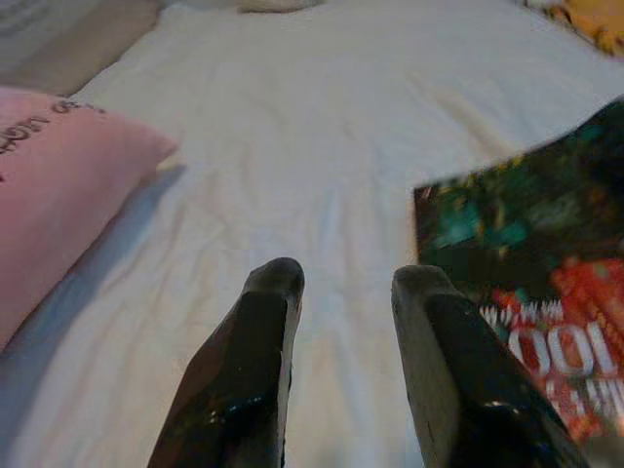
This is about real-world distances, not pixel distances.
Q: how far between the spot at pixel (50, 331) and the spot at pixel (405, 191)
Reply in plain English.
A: My estimate is 29.5 centimetres.
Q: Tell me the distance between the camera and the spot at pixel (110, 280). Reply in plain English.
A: Depth: 31.3 centimetres.
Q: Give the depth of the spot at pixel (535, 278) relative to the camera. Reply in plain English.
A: Depth: 21.8 centimetres.
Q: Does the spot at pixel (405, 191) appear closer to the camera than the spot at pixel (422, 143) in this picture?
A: Yes
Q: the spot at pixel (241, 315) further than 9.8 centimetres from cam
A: No
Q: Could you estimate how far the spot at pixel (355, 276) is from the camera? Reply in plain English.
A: About 28.7 centimetres.
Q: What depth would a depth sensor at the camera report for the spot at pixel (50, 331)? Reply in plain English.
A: Depth: 27.8 centimetres.
